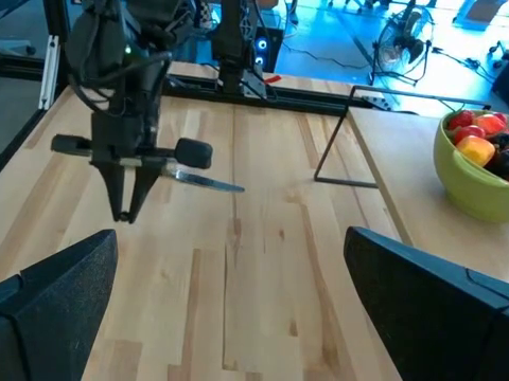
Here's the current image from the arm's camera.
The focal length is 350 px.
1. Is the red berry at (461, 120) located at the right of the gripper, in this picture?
yes
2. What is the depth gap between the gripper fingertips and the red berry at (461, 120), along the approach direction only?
approx. 269 millimetres
